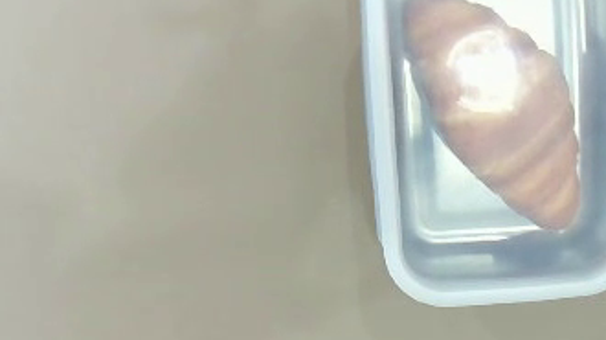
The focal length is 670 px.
> How wide must the gripper open to fit around the bread croissant at pixel (494, 89)? Roughly is fine. Tell me briefly.
About 0.07 m, judging by the image.
> How long would the bread croissant at pixel (494, 89) be if I held it up to a ruler? Roughly is fine. Tell me briefly.
I'd say 0.13 m.
> Estimate how far from the lens the bread croissant at pixel (494, 89) is. Roughly is fine. Tell me briefly.
It's about 0.31 m away.
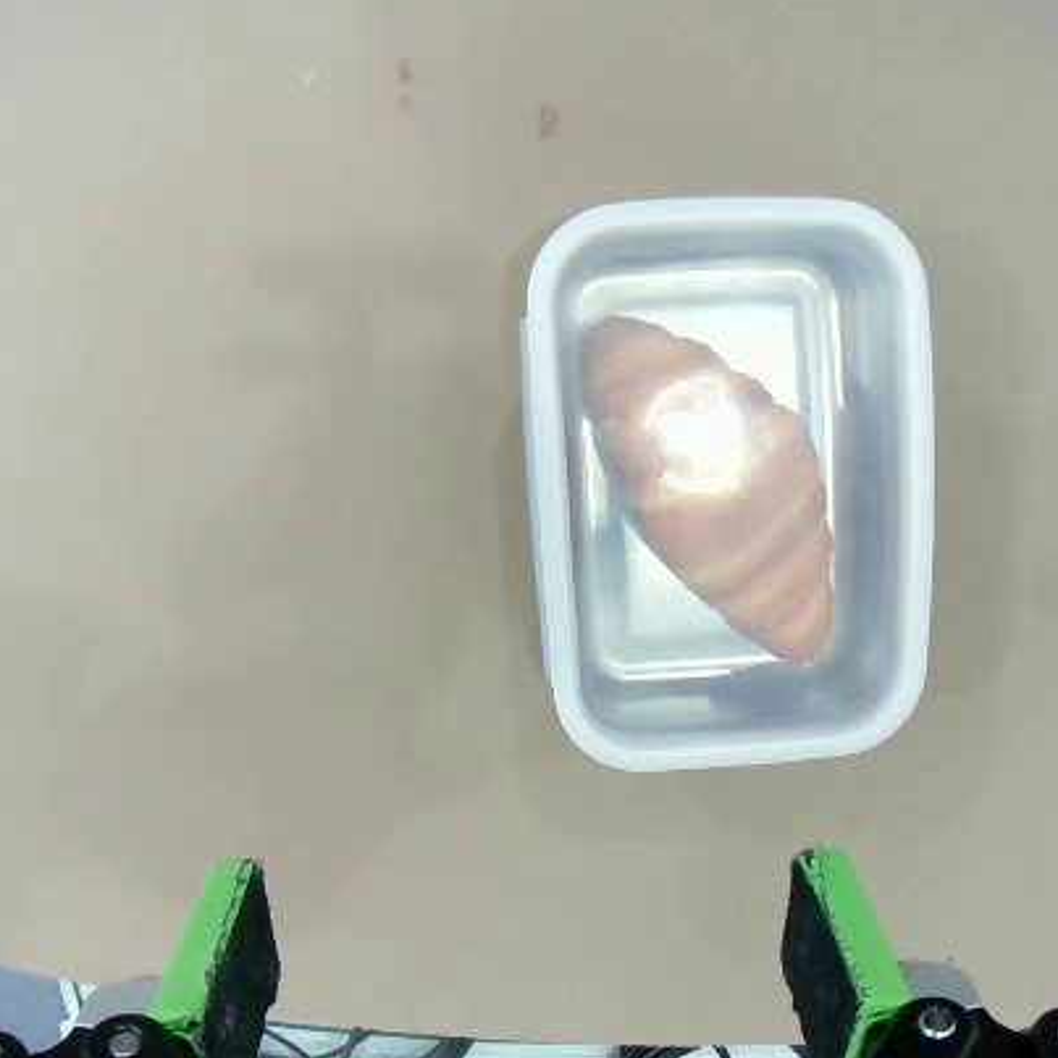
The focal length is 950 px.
> Estimate how far from the lens the bread croissant at pixel (712, 460) is. Roughly is fine. Tell me briefly.
It's about 0.31 m away.
